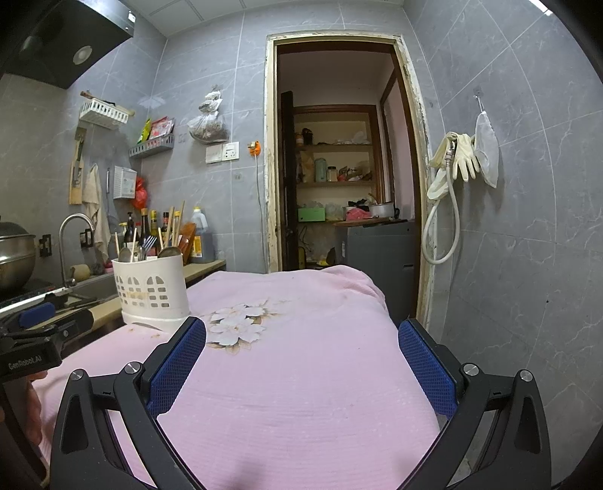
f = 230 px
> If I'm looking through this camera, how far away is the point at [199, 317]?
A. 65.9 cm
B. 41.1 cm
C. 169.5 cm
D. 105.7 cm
B
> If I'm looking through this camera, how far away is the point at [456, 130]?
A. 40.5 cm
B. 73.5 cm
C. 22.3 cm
B
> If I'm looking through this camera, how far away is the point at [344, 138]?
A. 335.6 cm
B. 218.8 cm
B
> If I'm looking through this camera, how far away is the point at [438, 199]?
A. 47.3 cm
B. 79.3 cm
B
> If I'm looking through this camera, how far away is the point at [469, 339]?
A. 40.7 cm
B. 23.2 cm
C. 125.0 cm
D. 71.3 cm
D
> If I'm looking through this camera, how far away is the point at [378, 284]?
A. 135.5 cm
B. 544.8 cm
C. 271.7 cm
A
